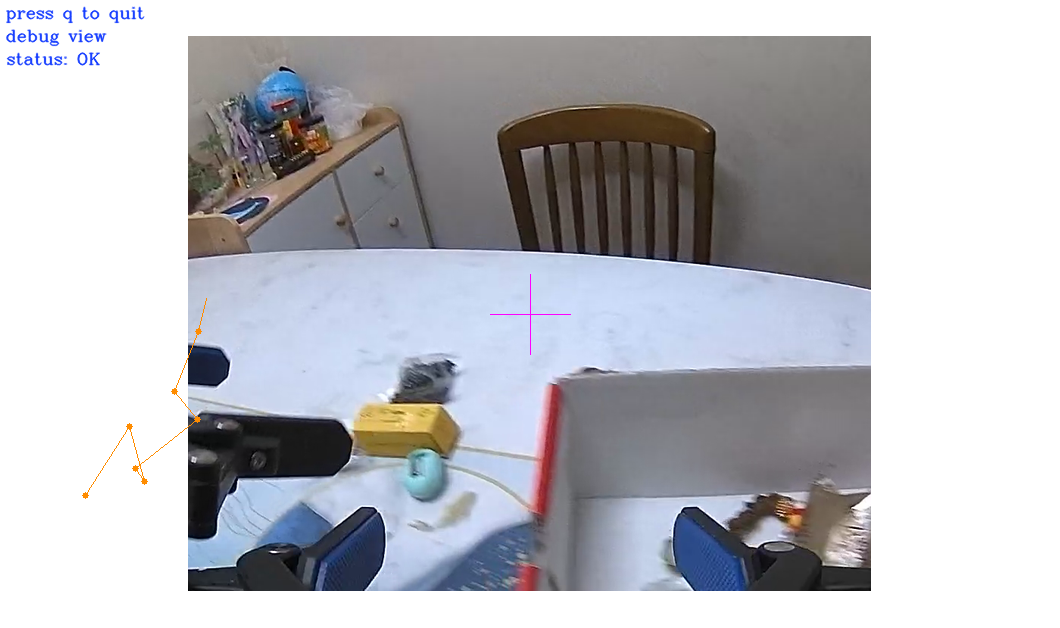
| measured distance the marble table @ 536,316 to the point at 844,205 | 931 mm |
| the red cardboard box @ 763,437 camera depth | 323 mm |
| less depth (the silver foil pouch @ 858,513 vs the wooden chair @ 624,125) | The silver foil pouch |
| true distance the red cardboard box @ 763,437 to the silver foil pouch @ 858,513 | 88 mm |
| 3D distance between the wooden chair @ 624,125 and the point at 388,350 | 740 mm |
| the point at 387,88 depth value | 1286 mm |
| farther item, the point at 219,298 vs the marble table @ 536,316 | The point at 219,298 |
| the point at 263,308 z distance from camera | 685 mm |
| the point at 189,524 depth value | 100 mm |
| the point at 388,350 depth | 558 mm |
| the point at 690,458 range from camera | 339 mm |
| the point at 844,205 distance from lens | 1125 mm |
